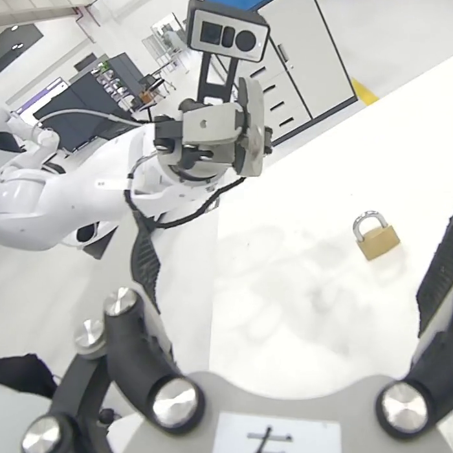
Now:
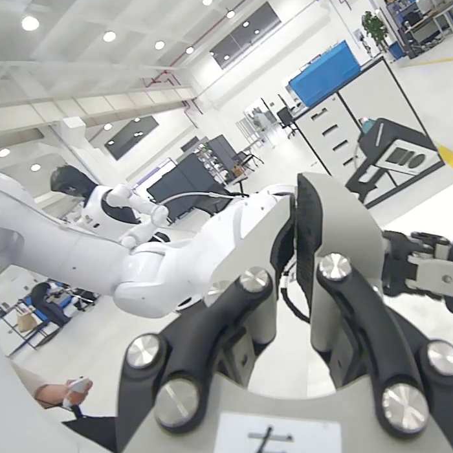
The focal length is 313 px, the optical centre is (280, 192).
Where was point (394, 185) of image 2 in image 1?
[307, 117]
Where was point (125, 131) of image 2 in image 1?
out of view
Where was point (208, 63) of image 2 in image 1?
out of view
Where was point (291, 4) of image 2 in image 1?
out of view
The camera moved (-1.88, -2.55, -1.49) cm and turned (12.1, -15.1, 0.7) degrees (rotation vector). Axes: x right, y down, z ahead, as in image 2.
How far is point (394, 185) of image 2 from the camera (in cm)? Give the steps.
Same point in image 1: (307, 117)
Lens distortion: small
With the camera's turn undone = (307, 117) rotated by (-12.1, 15.1, -0.7) degrees = (392, 182)
Disparity in y = 182 - 185 = -3 px, too small to triangulate
Depth by eye ≈ 226.2 cm
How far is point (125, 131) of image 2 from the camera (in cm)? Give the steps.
Same point in image 1: out of view, so can't triangulate
Depth by eye ≈ 594.8 cm
